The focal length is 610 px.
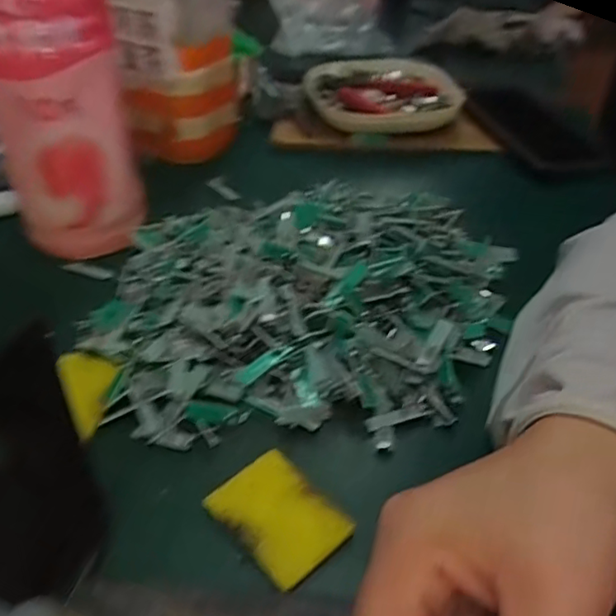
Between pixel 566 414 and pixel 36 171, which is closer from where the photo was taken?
pixel 566 414

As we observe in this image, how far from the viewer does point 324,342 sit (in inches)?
12.64

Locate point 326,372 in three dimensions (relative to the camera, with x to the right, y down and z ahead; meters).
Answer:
(0.010, 0.034, 0.321)

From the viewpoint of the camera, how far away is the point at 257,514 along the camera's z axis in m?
0.270

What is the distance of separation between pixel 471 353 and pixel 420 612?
0.199 metres

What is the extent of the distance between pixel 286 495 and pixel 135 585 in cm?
7.3

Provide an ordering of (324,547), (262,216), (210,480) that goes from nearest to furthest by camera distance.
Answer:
1. (324,547)
2. (210,480)
3. (262,216)

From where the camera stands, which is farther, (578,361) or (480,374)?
(480,374)

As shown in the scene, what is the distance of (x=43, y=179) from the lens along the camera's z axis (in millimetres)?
377

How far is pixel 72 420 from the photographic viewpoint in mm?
305

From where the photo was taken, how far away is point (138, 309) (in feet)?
1.170

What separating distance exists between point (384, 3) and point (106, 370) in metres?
0.518

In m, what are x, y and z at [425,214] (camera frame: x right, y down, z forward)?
(0.074, -0.059, 0.384)

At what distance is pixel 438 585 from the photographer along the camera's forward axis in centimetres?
17.4

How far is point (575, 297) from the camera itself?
284 millimetres

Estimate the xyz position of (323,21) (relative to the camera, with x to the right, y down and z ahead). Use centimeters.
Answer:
(2.0, -38.0, 81.1)

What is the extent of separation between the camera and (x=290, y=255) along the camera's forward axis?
0.348 meters

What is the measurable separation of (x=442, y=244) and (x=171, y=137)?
257 mm

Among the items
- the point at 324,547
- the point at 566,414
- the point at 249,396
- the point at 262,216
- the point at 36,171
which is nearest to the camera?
the point at 566,414

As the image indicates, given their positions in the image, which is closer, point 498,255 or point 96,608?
point 96,608

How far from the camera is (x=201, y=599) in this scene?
0.238 meters

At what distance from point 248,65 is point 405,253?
0.308 metres

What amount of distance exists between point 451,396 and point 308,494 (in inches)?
3.79
